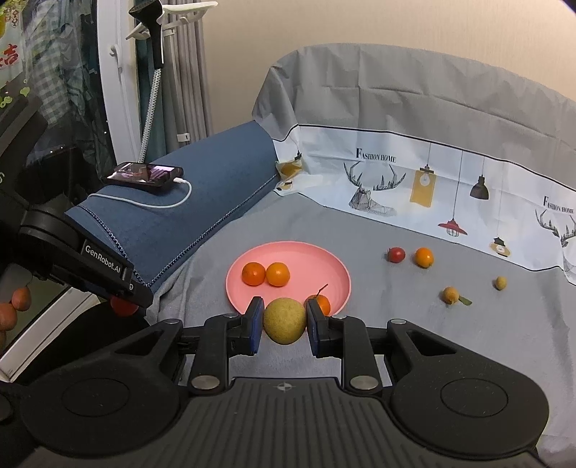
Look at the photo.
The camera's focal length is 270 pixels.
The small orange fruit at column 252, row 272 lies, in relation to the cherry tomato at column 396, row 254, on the left side of it in the image.
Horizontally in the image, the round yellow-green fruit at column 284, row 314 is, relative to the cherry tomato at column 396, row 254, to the left.
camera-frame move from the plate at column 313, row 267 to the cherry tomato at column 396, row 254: 16.5 cm right, 2.1 cm up and 1.4 cm forward
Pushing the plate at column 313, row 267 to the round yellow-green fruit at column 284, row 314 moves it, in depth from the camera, closer
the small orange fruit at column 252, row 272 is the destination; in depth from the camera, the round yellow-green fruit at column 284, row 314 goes farther
